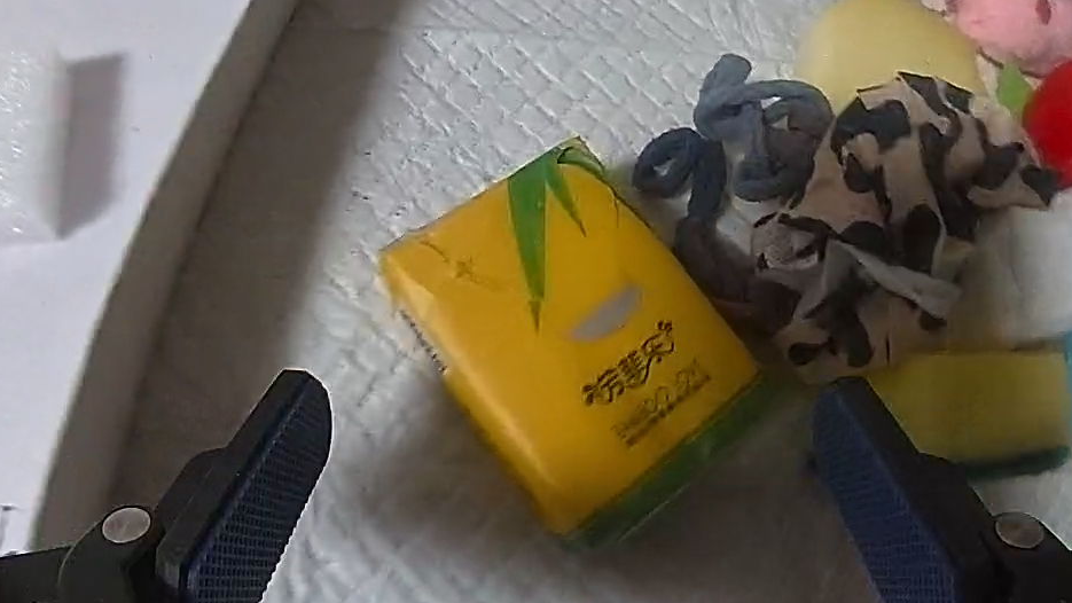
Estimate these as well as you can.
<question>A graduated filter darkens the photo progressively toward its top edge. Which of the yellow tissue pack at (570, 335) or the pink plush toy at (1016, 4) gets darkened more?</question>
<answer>the pink plush toy</answer>
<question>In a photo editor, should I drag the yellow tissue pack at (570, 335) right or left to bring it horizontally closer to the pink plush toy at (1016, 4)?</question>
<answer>right</answer>
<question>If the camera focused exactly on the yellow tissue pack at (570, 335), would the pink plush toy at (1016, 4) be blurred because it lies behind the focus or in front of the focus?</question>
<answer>behind the focus</answer>
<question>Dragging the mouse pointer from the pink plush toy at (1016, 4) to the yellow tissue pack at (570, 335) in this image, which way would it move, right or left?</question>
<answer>left</answer>
